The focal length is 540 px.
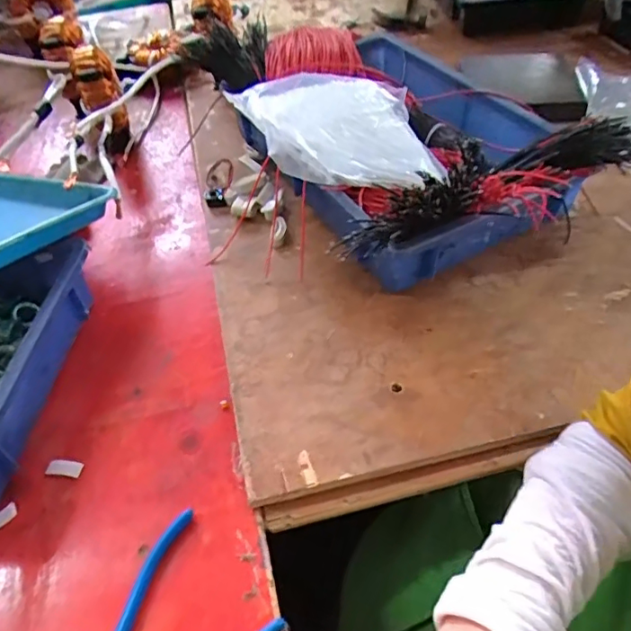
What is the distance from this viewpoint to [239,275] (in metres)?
0.613

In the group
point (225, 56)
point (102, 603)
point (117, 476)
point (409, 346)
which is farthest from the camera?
point (225, 56)

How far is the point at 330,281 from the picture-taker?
1.931 ft

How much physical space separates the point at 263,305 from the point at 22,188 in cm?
36.6

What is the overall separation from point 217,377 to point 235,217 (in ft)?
0.754

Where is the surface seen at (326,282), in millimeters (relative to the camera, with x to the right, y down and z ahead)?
(12, -36, 588)

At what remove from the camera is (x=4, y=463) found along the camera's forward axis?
44.6cm

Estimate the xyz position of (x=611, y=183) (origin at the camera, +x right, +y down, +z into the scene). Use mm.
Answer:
(374, -166, 681)

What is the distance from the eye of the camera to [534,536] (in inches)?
13.59

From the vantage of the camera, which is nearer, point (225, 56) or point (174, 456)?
point (174, 456)

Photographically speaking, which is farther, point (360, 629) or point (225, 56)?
point (225, 56)

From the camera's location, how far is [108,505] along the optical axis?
461mm

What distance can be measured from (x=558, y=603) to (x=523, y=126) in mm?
527

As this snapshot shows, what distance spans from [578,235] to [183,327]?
45.6 cm

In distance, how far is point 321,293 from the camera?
1.906ft

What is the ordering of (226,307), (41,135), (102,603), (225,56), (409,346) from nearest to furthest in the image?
1. (102,603)
2. (409,346)
3. (226,307)
4. (225,56)
5. (41,135)

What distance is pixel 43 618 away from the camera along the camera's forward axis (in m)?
0.404

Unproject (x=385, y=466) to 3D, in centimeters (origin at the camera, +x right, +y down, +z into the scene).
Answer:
(5.8, 12.6, 45.0)

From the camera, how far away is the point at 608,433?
0.384 metres

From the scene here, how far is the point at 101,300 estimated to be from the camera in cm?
61.3

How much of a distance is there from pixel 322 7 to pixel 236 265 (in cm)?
75.9

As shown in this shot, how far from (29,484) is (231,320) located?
0.780 ft

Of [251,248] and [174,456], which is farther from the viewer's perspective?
[251,248]
